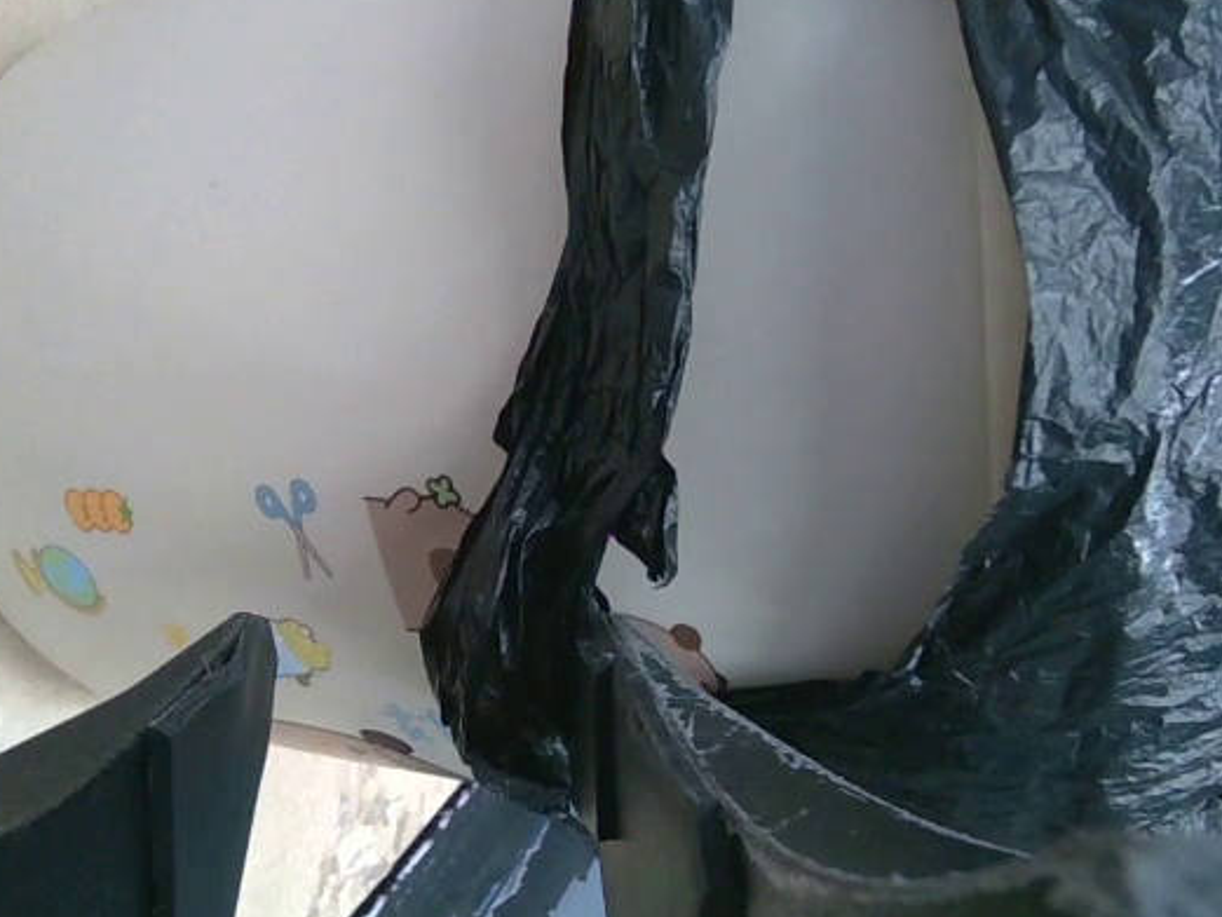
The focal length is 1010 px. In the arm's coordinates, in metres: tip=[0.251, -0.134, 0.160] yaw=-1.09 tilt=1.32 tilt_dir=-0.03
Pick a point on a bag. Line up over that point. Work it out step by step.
Bag: pixel (1082, 702)
Going straight down, the gripper lands at: (433, 634)
Offset right in the picture ≈ 0.020 m
Offset up in the picture ≈ -0.009 m
Picture right, in the arm's axes = (cos(yaw), sin(yaw)) = (cos(-1.09), sin(-1.09)) = (0.462, -0.887)
Picture up, in the arm's axes = (-sin(yaw), cos(yaw)) = (0.887, 0.462)
Move = offset right × picture right + offset up × picture up = 0.020 × (0.462, -0.887) + (-0.009) × (0.887, 0.462) = (0.001, -0.022) m
New position = tip + move = (0.251, -0.134) + (0.001, -0.022) = (0.252, -0.156) m
Distance to move = √(0.001² + (-0.022)²) = 0.022 m
Already lined up (within 0.02 m)? 0.022 ≥ 0.02, so no
